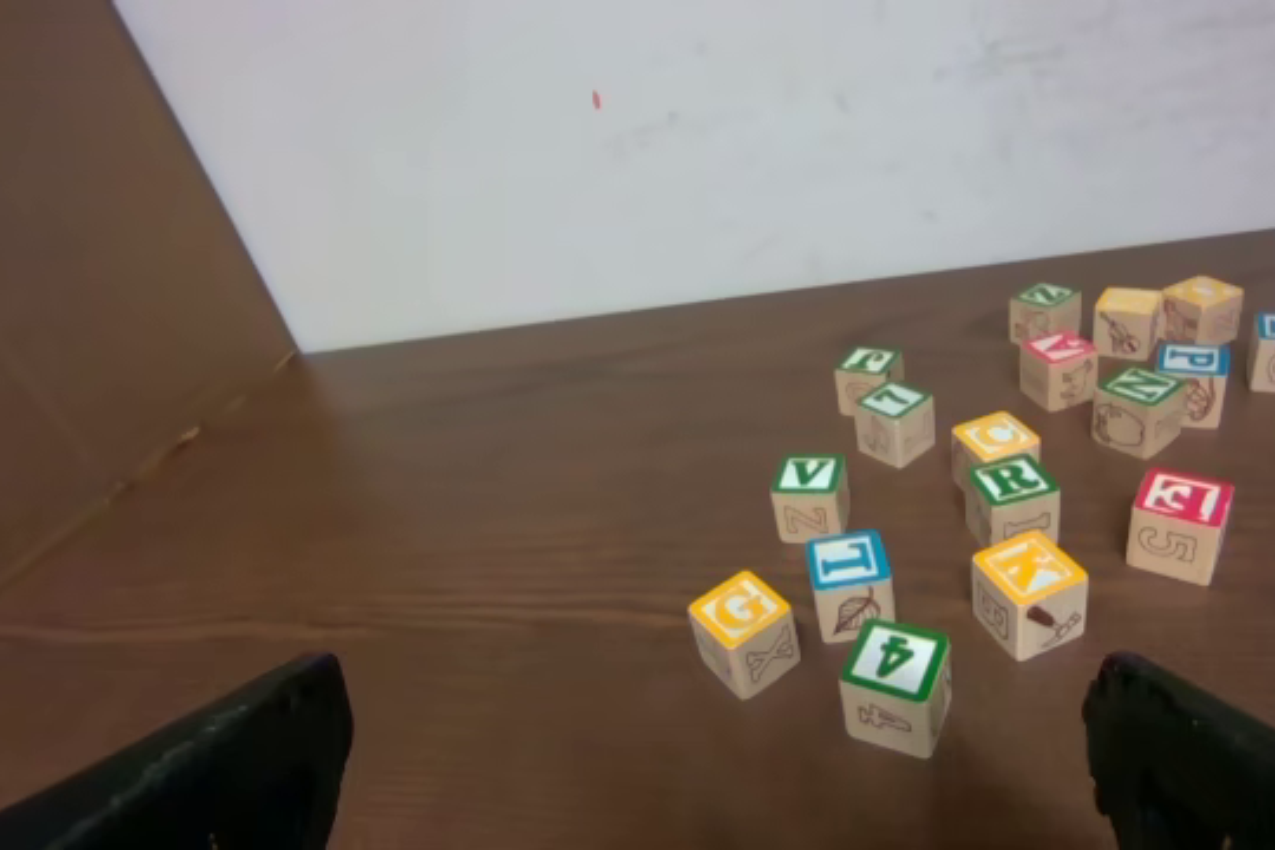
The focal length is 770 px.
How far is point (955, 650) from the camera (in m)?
0.293
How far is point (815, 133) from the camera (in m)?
0.551
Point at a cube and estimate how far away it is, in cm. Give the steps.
Pixel: (1028, 577)
Edges: (975, 617), (1084, 571)
Apparent size = sqrt((1084 - 975)**2 + (617 - 571)**2) = 118 px
Physical size ~ 4.4 cm
Depth = focal length * physical size / apparent size = 770 * 4.4 / 118 = 28.7 cm
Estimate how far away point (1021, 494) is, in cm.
31.3
